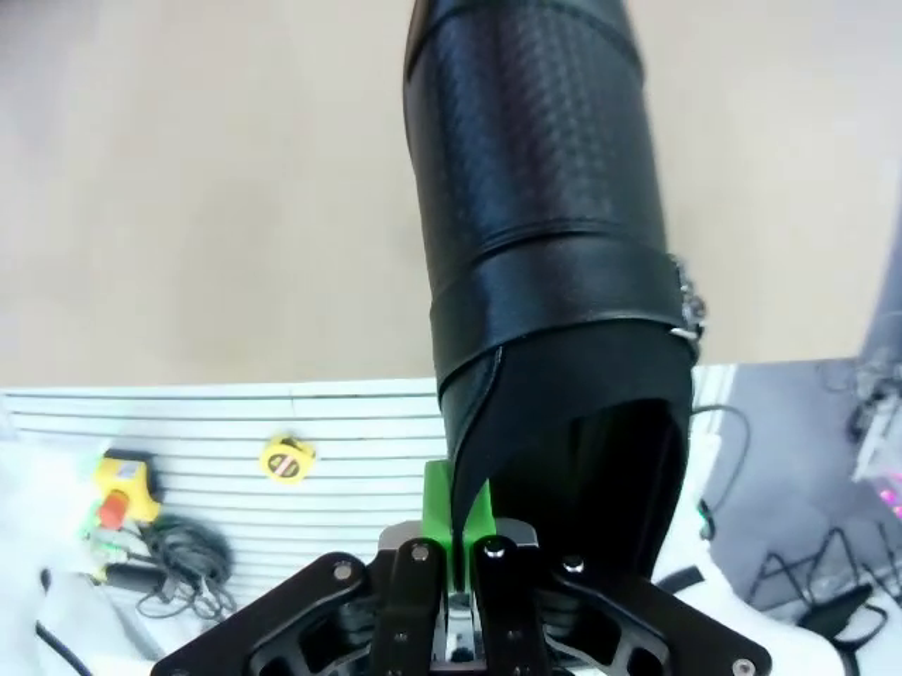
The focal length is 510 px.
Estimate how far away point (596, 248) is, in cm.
10.3
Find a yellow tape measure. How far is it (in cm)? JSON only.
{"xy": [286, 461], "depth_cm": 57.5}
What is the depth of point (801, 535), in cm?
193.9
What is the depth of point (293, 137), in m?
0.302
